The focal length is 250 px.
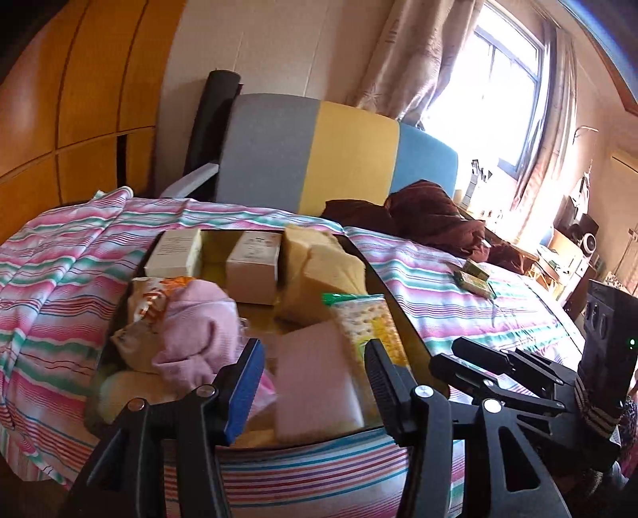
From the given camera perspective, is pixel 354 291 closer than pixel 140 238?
Yes

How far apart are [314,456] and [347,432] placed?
0.159 ft

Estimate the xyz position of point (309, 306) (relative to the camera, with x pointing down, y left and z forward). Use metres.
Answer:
(0.026, 0.004, 0.229)

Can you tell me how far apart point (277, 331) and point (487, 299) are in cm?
46.4

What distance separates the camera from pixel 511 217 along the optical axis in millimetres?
1304

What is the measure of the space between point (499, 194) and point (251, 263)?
1837mm

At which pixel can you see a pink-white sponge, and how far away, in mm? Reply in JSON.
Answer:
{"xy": [315, 379], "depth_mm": 173}

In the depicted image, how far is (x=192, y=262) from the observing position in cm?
24.7

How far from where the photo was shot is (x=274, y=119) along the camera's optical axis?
87.3cm

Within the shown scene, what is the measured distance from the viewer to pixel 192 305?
0.161 metres

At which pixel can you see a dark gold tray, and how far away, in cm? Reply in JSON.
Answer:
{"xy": [414, 345], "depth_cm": 21.1}

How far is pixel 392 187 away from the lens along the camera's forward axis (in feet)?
3.337

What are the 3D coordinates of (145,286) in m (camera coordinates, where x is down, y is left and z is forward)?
(0.007, 0.146, 0.176)

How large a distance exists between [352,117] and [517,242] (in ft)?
5.068

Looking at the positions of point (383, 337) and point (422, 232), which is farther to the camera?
point (422, 232)

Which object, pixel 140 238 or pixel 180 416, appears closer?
pixel 180 416

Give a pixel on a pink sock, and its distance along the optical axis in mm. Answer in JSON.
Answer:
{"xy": [199, 323], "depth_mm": 142}

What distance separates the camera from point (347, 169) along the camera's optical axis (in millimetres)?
970

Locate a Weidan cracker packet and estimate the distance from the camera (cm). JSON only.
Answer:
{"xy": [371, 319], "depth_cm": 19.0}

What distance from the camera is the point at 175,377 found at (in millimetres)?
118

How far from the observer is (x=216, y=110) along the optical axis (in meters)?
0.872
